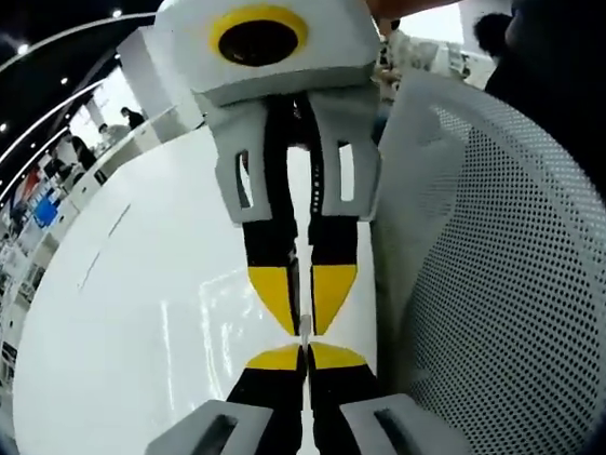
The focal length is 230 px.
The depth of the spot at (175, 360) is 7 in.
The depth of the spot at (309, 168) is 14 in.
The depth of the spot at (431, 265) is 6 in.
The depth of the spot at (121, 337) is 8 in.
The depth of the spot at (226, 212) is 13 in.
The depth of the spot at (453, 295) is 5 in.
